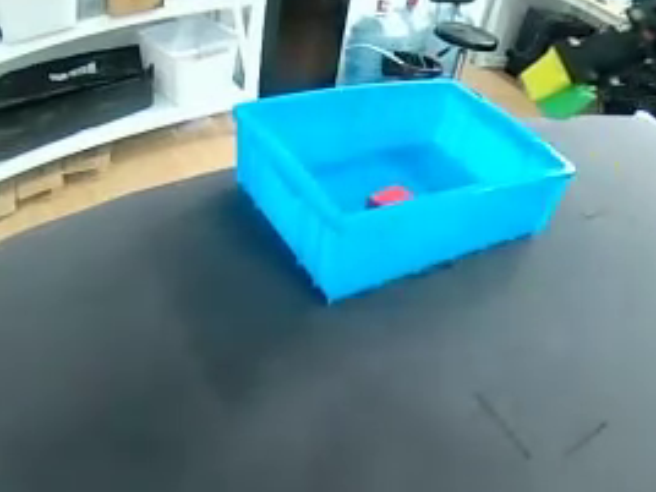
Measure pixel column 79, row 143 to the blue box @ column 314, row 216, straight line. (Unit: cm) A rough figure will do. Approximately 157 centimeters.
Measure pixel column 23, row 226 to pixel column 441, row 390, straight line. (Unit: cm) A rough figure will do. Approximately 159 centimeters.
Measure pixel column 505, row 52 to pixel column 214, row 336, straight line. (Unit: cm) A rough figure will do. Approximately 290 centimeters.
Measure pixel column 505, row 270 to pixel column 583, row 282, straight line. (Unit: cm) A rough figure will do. Approximately 7 centimeters.
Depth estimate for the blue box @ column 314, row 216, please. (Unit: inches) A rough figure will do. Approximately 13 inches.
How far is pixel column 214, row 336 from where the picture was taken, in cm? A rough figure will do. Approximately 31 centimeters.
